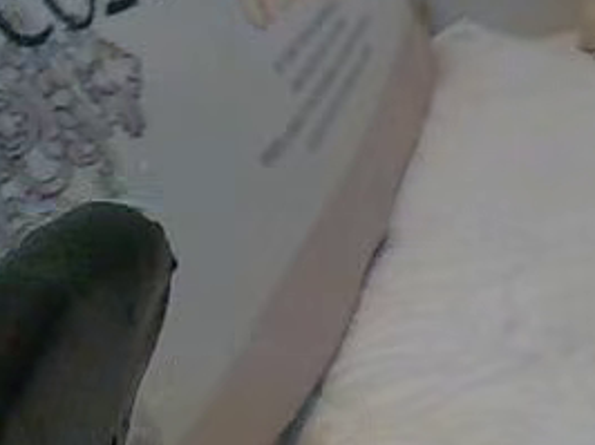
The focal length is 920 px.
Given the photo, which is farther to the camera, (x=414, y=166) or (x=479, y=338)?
(x=414, y=166)

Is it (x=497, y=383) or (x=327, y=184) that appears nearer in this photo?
(x=497, y=383)

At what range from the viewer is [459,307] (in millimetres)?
622

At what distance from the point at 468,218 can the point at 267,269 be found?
9.76 inches

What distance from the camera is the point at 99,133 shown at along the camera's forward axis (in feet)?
1.426

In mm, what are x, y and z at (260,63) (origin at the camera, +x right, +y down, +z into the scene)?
(-24, -110, 630)

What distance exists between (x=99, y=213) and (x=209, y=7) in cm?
50.4

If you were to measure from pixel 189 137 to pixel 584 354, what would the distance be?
0.877 feet

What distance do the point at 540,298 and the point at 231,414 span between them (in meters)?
0.244

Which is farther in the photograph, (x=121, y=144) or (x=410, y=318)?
(x=410, y=318)

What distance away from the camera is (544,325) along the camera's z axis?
578 millimetres

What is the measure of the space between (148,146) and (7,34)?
0.097 m

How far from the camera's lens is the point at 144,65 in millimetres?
489

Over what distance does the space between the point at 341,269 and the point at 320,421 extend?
0.431 ft

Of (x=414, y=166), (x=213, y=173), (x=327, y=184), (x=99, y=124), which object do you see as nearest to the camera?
(x=99, y=124)

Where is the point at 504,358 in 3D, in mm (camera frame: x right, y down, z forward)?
(128, 84, 557)

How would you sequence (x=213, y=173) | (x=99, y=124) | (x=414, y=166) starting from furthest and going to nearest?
(x=414, y=166), (x=213, y=173), (x=99, y=124)

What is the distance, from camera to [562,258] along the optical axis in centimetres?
64.8

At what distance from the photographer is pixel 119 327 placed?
3.51 inches

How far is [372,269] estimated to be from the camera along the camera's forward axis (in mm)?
700

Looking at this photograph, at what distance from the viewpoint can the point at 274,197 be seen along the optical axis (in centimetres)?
58.8

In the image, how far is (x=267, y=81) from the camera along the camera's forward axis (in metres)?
0.628

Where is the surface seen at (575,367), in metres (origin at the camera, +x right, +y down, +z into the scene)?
(0.166, 0.087, 0.531)
